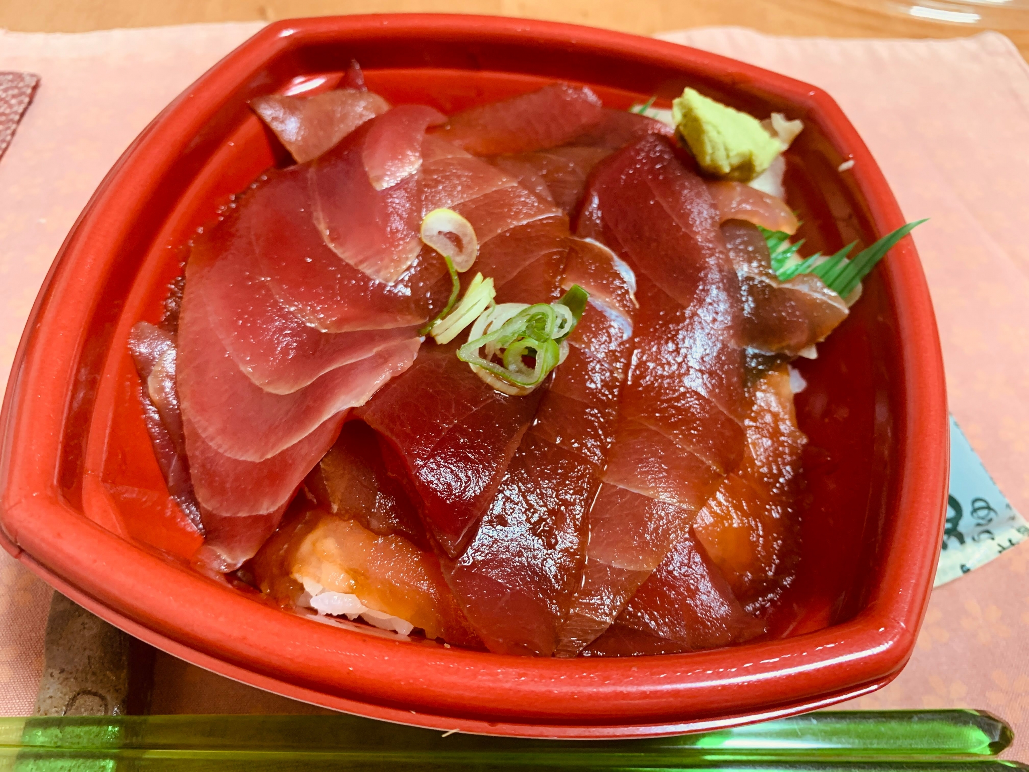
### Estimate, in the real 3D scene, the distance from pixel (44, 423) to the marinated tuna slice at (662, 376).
10.2 centimeters

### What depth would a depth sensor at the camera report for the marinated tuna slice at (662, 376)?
Approximately 14.1 centimeters.

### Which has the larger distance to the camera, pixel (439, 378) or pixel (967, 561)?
It would be pixel (967, 561).

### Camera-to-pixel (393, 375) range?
12.8 centimeters from the camera.

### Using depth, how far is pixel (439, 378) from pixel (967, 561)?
13.5 centimeters

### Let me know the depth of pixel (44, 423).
Roughly 11.5 centimeters from the viewpoint.

